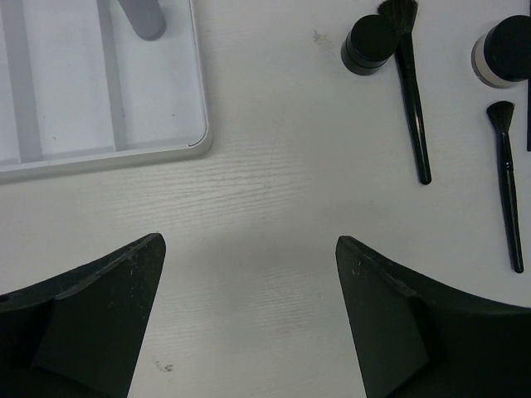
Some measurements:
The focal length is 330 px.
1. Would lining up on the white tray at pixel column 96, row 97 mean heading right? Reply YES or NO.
NO
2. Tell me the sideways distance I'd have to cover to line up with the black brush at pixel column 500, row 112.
Right: 24.5 cm
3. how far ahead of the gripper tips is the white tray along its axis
Roughly 18.9 cm
